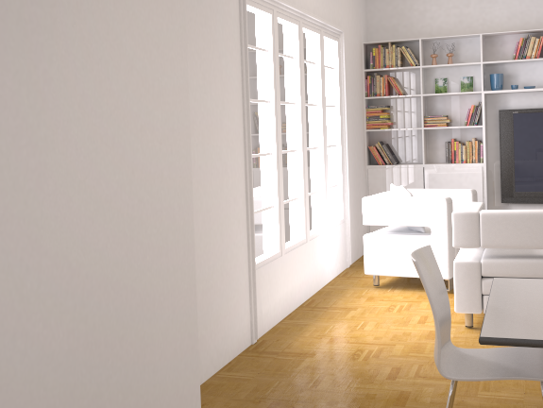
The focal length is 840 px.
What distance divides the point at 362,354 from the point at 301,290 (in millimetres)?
1676

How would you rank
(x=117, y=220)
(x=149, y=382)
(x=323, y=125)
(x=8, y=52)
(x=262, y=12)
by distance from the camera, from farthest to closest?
(x=323, y=125) > (x=262, y=12) > (x=149, y=382) > (x=117, y=220) > (x=8, y=52)

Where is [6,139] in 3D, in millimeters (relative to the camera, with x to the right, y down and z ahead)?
(-897, -218, 2762)

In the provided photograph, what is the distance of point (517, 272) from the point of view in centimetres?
604

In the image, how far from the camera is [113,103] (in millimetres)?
3518

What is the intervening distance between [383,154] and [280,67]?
3578 mm

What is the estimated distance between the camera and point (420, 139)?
10.2m

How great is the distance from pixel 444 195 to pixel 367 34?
2.87m

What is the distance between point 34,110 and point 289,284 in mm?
4149

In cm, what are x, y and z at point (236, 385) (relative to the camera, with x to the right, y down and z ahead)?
(-21, 106, 494)

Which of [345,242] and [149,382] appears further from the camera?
[345,242]

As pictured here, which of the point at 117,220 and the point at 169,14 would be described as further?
the point at 169,14

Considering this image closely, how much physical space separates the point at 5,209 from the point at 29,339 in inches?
19.1

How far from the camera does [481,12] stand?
9.96m

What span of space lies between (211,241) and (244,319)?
0.84 m

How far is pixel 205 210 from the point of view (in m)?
5.05

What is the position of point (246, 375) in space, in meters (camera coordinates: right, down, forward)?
(-0.16, 1.04, 5.15)

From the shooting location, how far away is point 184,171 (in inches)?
168

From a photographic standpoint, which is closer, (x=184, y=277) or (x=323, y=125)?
(x=184, y=277)

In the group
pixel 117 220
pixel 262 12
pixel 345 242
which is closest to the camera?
pixel 117 220

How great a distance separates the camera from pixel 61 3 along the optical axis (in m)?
3.11

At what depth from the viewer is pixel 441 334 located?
3793 millimetres

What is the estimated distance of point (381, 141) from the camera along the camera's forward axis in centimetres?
1029
